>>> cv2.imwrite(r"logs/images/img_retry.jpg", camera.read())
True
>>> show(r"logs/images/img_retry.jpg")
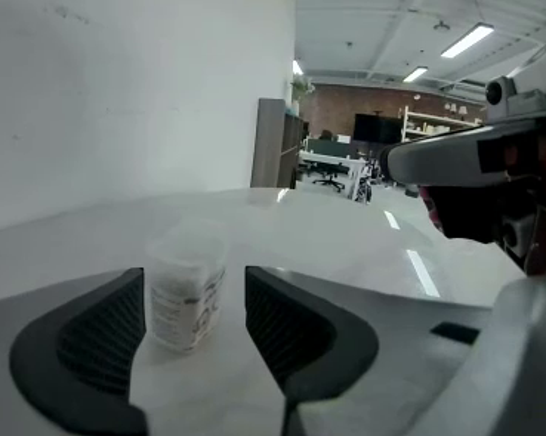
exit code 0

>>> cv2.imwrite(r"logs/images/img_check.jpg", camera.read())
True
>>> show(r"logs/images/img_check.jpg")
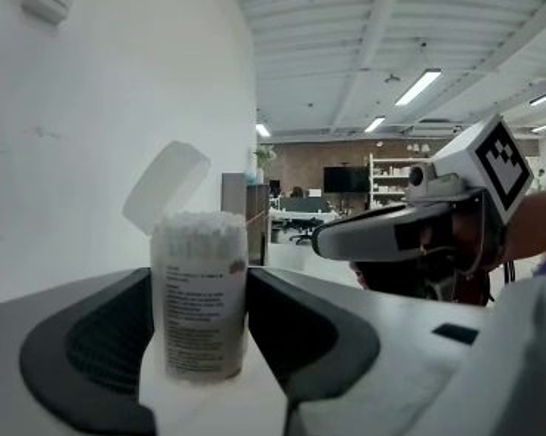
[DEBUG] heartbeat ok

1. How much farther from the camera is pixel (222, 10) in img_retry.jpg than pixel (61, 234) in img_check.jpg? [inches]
7.7 inches
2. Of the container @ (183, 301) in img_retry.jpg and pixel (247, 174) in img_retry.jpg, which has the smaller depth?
the container @ (183, 301) in img_retry.jpg
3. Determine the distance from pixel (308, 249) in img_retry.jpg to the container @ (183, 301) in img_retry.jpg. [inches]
~9.5 inches
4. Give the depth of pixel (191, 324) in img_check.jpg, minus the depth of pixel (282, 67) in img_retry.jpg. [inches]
-47.5 inches
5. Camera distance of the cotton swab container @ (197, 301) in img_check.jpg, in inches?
~4.0 inches
